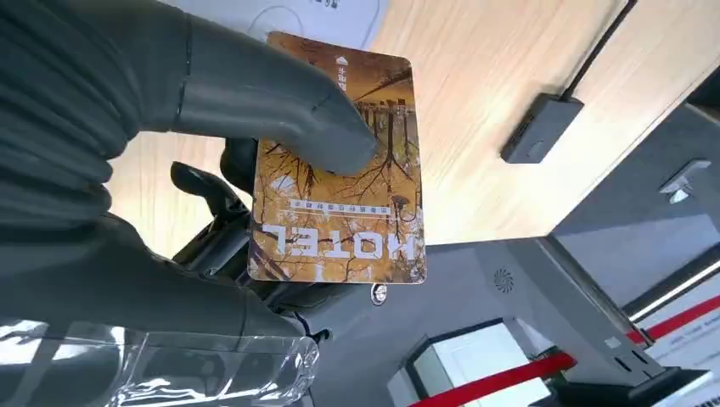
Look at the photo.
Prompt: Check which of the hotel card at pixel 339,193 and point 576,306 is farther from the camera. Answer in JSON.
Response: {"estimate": "point 576,306"}

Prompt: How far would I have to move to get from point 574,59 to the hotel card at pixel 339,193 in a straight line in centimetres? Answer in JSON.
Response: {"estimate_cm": 29.2}

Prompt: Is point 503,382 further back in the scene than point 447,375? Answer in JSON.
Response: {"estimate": false}

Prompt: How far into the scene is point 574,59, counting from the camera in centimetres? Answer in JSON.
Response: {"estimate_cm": 30.4}

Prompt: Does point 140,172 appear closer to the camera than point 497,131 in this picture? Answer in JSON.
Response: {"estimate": true}

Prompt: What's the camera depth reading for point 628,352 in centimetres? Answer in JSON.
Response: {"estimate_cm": 114.9}

